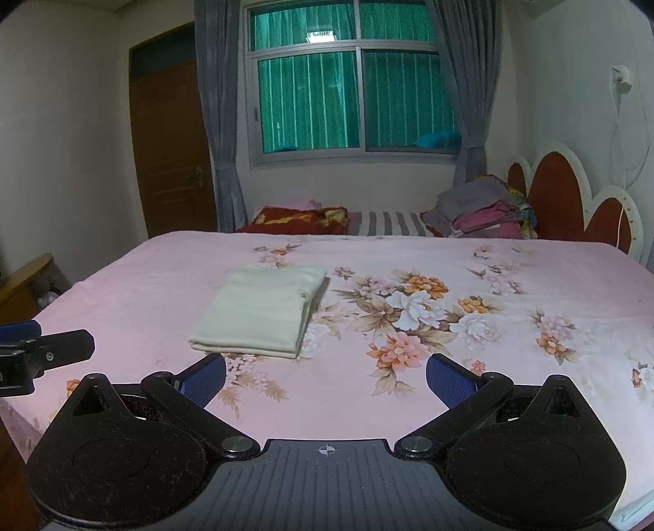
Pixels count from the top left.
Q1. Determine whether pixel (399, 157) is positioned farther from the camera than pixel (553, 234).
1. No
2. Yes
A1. 2

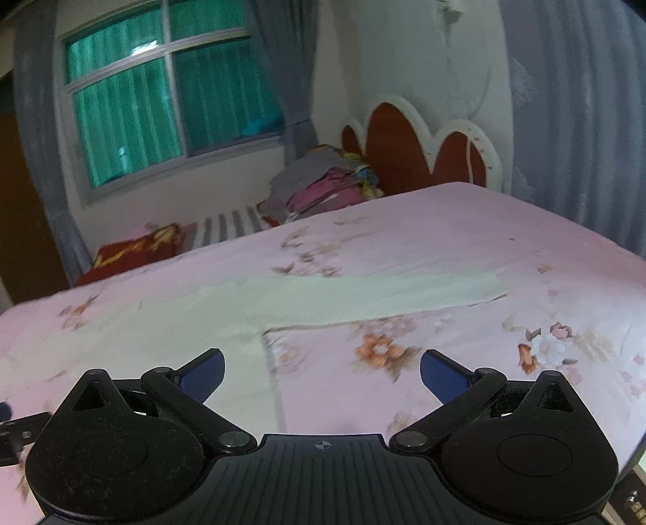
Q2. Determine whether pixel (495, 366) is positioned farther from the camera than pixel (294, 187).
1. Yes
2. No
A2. 2

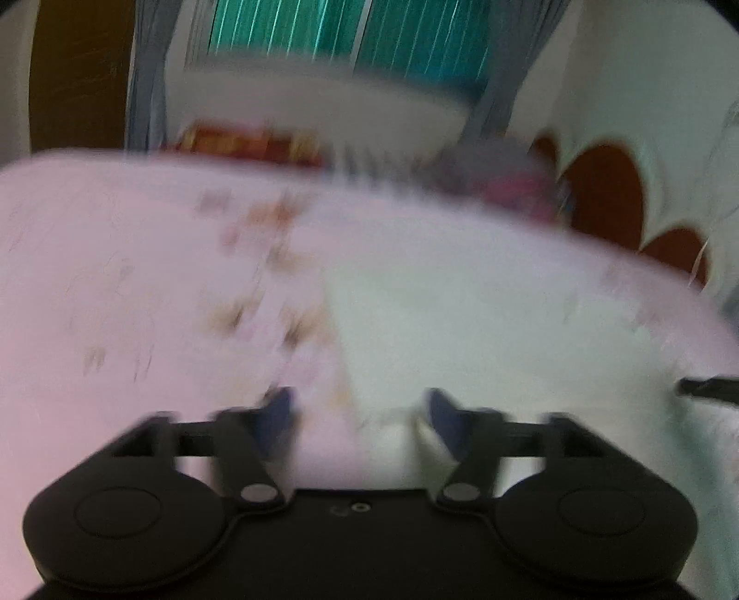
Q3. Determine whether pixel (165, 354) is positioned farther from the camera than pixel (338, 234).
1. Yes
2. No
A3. 2

